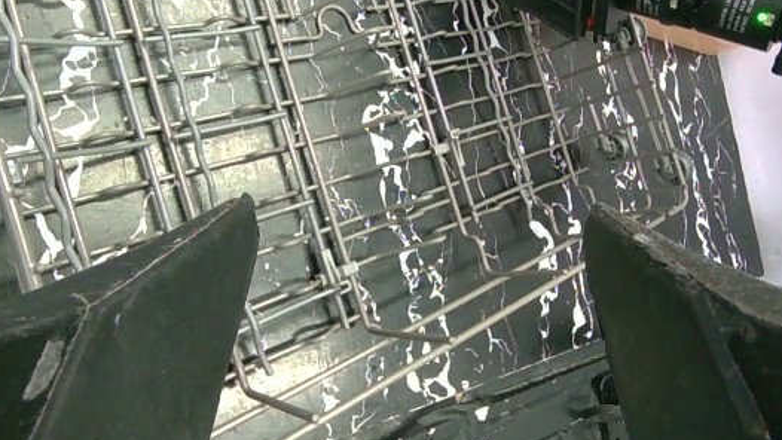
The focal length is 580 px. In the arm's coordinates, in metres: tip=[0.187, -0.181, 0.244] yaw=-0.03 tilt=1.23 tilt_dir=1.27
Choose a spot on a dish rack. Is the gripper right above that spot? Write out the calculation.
Dish rack: pixel (213, 11)
Going straight down, the gripper lands at: (181, 260)
Offset right in the picture ~ 0.000 m
Offset up in the picture ~ 0.155 m
Picture right, in the arm's axes = (cos(yaw), sin(yaw)) = (cos(-0.03), sin(-0.03)) = (1.000, -0.030)
Picture up, in the arm's axes = (-sin(yaw), cos(yaw)) = (0.030, 1.000)
Move = offset right * picture right + offset up * picture up = 0.000 * (1.000, -0.030) + 0.155 * (0.030, 1.000) = (0.005, 0.155) m
New position = tip + move = (0.187, -0.181) + (0.005, 0.155) = (0.192, -0.026) m
Distance to move = sqrt(0.005**2 + 0.155**2) = 0.155 m
Lined up (within 0.02 m)? 0.155 >= 0.02, so no
